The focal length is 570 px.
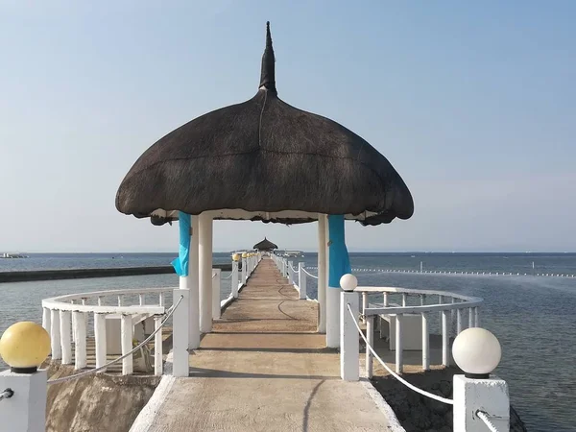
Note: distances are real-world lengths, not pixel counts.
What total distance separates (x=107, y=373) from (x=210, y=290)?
145 inches

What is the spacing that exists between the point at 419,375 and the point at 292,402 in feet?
6.68

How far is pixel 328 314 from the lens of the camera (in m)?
9.34

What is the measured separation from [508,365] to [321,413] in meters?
14.2

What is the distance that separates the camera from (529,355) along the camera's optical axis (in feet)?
65.6

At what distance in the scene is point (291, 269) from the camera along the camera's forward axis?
28.1 metres

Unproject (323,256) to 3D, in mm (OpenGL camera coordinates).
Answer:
(685, -797, -11156)

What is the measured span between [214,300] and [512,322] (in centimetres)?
2084

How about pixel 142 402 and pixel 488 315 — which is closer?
pixel 142 402

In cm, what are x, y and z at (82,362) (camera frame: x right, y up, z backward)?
(-266, -189, -738)

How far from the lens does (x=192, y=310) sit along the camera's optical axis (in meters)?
9.18

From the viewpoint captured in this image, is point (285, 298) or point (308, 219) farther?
point (285, 298)

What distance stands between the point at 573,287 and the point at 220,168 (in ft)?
197

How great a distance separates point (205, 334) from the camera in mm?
10703

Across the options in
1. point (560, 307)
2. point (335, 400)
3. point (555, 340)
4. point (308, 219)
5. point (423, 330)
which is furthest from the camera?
point (560, 307)

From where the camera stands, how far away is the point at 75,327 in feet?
24.3

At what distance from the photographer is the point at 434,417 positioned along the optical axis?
6.89m

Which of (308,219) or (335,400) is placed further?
(308,219)

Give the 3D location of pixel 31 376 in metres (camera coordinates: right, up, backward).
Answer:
(-1.61, -1.01, -3.58)

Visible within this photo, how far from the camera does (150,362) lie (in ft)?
26.0

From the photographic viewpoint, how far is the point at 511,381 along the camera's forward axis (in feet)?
52.6

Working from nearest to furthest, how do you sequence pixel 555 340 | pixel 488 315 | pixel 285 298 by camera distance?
1. pixel 285 298
2. pixel 555 340
3. pixel 488 315

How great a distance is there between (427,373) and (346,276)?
1.71 m
